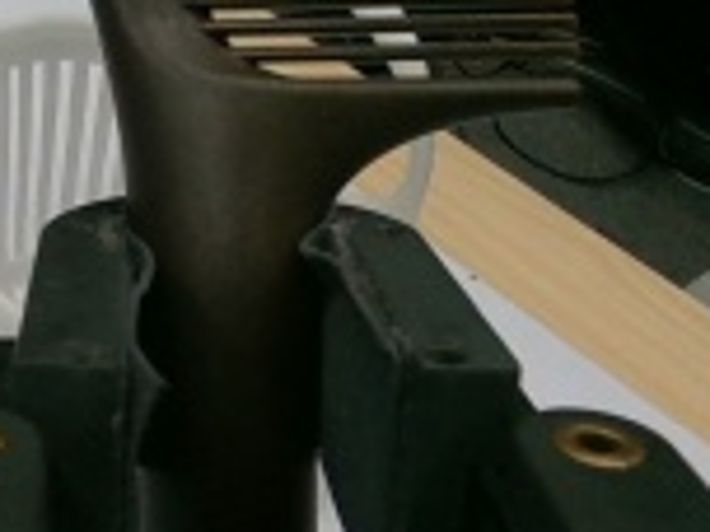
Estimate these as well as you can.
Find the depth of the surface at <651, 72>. 1.754 metres or so.
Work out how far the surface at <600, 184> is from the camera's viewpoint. Roughly 1.703 metres.
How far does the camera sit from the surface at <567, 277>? About 0.430 metres from the camera.
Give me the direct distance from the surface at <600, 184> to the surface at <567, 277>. Close to 1.313 metres.
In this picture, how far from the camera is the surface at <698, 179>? Roughly 1.775 metres.
